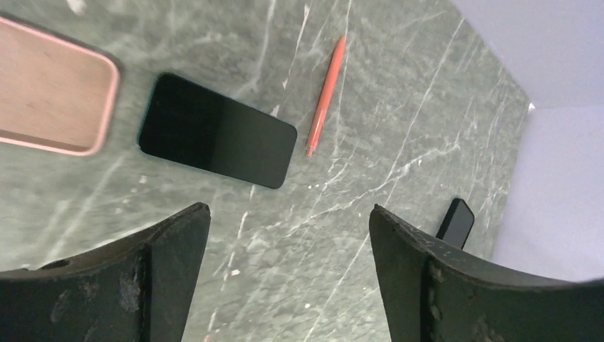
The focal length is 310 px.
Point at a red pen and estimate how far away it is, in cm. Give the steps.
Pixel: (326, 96)
Endpoints: (307, 156), (343, 36)
Apparent span = √((343 - 307)² + (156 - 36)²) = 125 px
True span ≈ 14.3 cm
Distance from the camera = focal length × true span / apparent span = 310 × 14.3 / 125 = 35.5 cm
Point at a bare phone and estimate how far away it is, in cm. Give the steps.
Pixel: (217, 140)
Endpoints: (147, 110), (291, 154)
Apparent span = √((291 - 147)² + (154 - 110)²) = 151 px
True span ≈ 14.2 cm
Distance from the camera = focal length × true span / apparent span = 310 × 14.2 / 151 = 29.2 cm
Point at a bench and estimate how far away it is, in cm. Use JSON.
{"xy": [285, 291], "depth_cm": 35.1}
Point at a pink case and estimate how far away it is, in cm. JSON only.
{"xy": [50, 96], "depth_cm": 21.2}
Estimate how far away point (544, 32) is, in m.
0.49
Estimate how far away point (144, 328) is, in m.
0.09
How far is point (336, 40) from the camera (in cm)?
35.4
